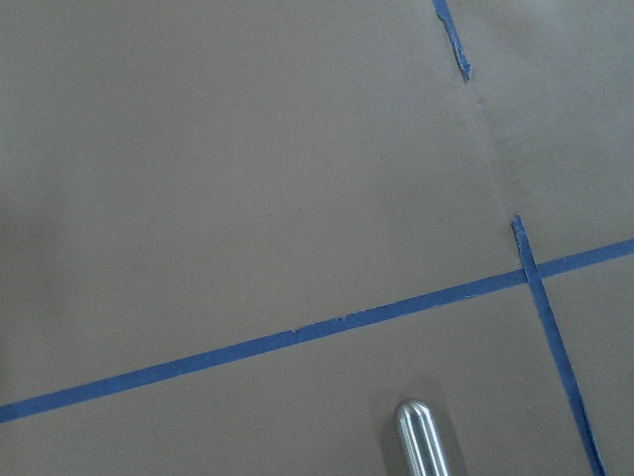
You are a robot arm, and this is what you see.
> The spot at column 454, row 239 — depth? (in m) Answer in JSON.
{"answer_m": 0.320}
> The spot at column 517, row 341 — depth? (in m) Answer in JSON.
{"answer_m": 0.308}
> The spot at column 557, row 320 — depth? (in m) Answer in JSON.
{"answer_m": 0.313}
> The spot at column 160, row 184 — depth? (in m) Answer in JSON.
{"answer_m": 0.316}
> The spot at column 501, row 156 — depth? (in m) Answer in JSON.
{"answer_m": 0.335}
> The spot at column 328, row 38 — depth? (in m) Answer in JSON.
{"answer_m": 0.346}
